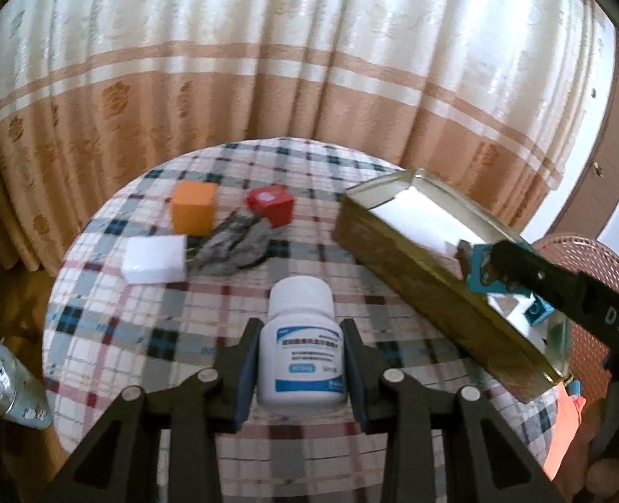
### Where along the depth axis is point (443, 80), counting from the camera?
41.1 cm

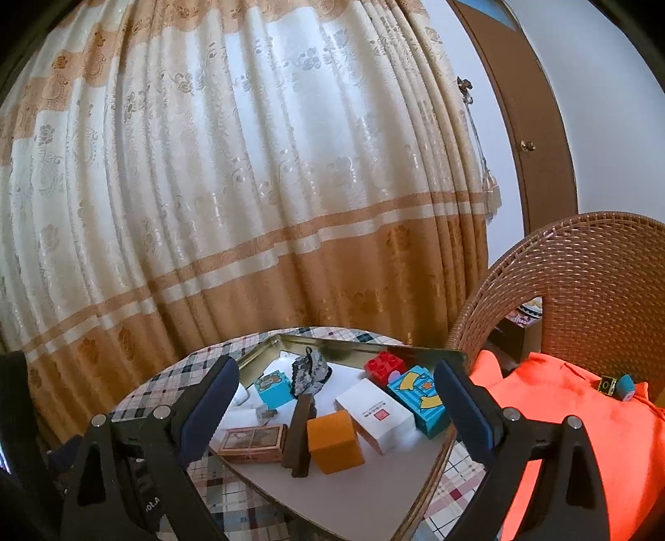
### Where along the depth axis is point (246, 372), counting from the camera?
34.4 cm

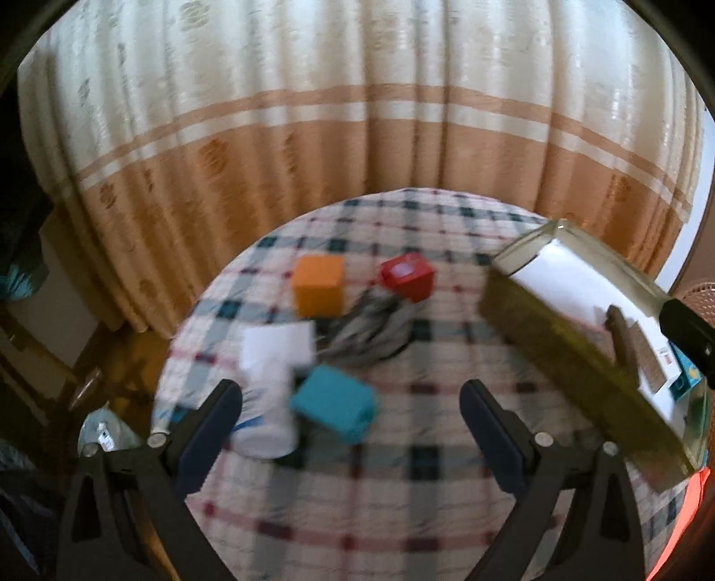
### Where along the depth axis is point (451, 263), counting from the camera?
28.0 cm

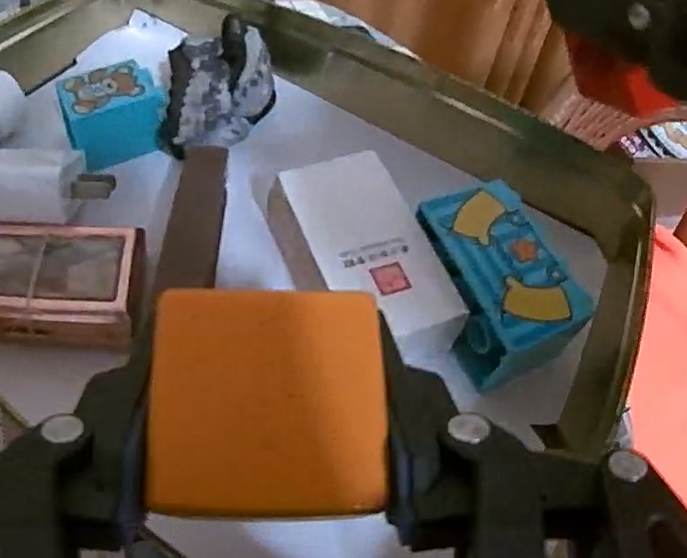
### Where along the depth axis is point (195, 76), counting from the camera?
21.6 cm

